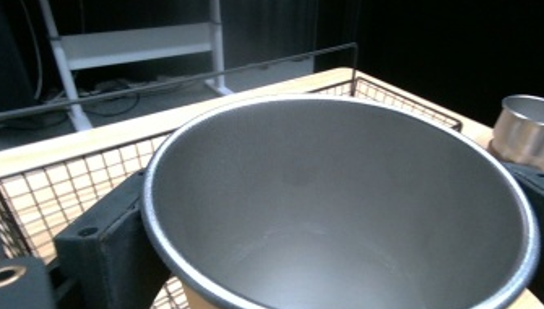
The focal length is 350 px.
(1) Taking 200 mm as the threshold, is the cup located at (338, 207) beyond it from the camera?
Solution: No
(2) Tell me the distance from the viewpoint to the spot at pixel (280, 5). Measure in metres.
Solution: 2.362 m
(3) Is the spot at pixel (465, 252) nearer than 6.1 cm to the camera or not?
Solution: No
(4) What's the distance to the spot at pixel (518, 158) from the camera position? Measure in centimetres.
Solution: 36.2 cm
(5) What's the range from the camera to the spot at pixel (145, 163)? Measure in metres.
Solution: 0.400 m
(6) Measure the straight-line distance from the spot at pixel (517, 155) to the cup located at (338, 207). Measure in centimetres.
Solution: 34.1 cm
